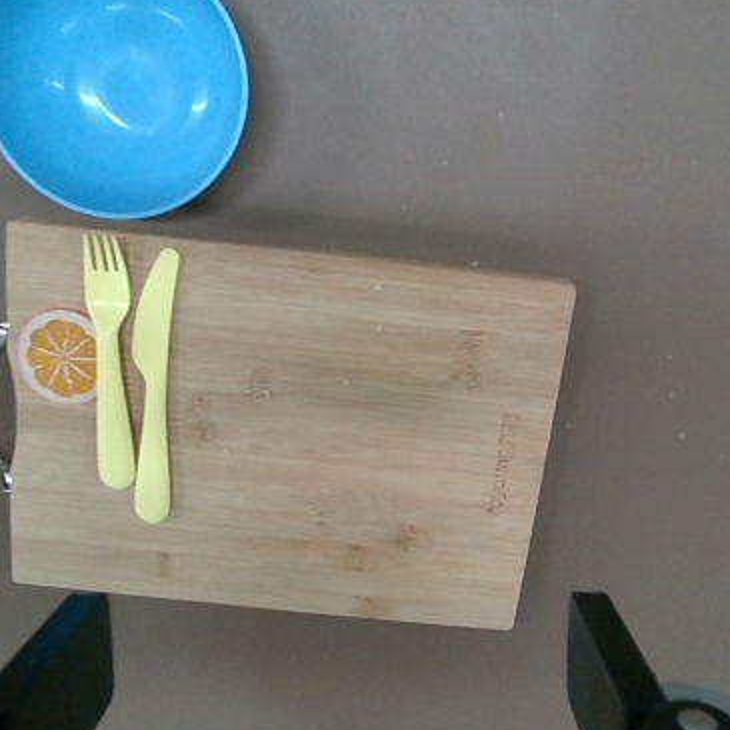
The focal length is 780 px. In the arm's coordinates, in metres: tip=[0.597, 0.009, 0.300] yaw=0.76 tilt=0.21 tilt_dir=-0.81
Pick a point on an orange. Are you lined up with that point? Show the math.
Orange: at (57, 343)
Spot straight below the gripper: (371, 272)
Error right in the picture ≈ -0.184 m
Error up in the picture ≈ -0.037 m
Picture right, in the arm's axes = (cos(yaw), sin(yaw)) = (cos(0.76), sin(0.76)) = (0.725, 0.689)
Picture up, in the arm's axes = (-sin(yaw), cos(yaw)) = (-0.689, 0.725)
Move = error right * picture right + error up * picture up = -0.184 * (0.725, 0.689) + (-0.037) * (-0.689, 0.725) = (-0.108, -0.154) m
Target = tip + move = (0.597, 0.009) + (-0.108, -0.154) = (0.489, -0.145) m
Distance to move = sqrt((-0.108)^2 + (-0.154)^2) = 0.188 m
Lined up (within 0.02 m)? 0.188 >= 0.02, so no
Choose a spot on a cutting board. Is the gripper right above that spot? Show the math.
Cutting board: at (365, 403)
Spot straight below the gripper: (371, 272)
Error right in the picture ≈ -0.006 m
Error up in the picture ≈ -0.080 m
Picture right, in the arm's axes = (cos(yaw), sin(yaw)) = (cos(0.76), sin(0.76)) = (0.725, 0.689)
Picture up, in the arm's axes = (-sin(yaw), cos(yaw)) = (-0.689, 0.725)
Move = error right * picture right + error up * picture up = -0.006 * (0.725, 0.689) + (-0.080) * (-0.689, 0.725) = (0.051, -0.062) m
Target = tip + move = (0.597, 0.009) + (0.051, -0.062) = (0.648, -0.053) m
Distance to move = sqrt(0.051^2 + (-0.062)^2) = 0.080 m
Lined up (within 0.02 m)? 0.080 >= 0.02, so no
